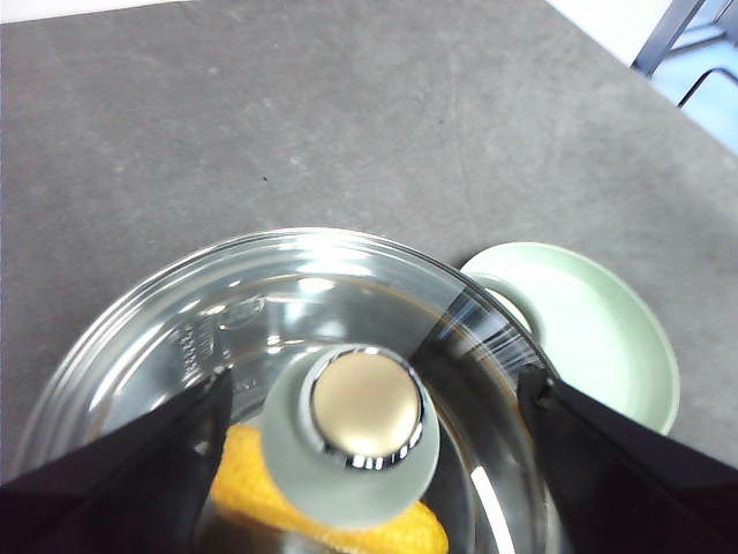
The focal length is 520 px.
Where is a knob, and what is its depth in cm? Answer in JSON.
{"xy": [362, 433], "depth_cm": 17.7}
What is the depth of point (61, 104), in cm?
49.2
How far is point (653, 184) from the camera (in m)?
0.629
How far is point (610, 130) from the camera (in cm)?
67.3
